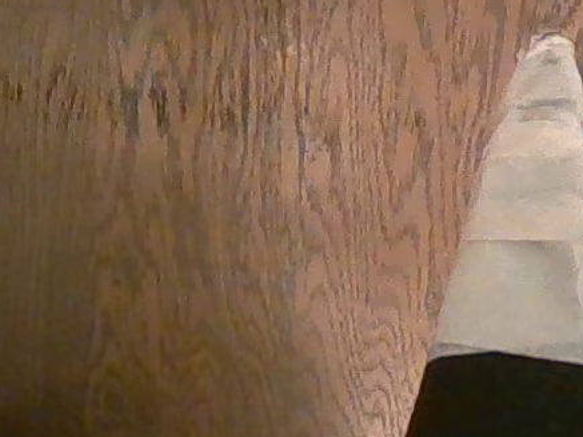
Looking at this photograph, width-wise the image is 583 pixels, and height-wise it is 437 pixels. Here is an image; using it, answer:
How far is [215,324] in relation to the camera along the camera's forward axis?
60.6cm

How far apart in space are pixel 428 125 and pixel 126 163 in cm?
19.7

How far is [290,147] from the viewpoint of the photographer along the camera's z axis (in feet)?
1.859

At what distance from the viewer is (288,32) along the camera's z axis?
0.549m

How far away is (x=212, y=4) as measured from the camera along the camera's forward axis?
1.817 ft

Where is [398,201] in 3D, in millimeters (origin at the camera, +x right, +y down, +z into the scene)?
(70, -10, 562)

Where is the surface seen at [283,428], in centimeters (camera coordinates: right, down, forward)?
(-0.2, 14.2, 61.7)

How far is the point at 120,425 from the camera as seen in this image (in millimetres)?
637

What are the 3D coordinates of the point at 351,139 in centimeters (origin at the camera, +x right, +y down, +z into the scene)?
(3.9, -5.1, 55.8)

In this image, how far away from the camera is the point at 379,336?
58.8 centimetres

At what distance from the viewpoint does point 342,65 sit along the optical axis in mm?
547

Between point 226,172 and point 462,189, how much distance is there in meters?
0.153

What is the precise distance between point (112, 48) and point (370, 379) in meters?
0.274

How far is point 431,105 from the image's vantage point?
54.3 cm

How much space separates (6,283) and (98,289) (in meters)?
0.060

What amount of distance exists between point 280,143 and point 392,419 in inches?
8.01

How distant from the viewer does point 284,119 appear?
563 millimetres
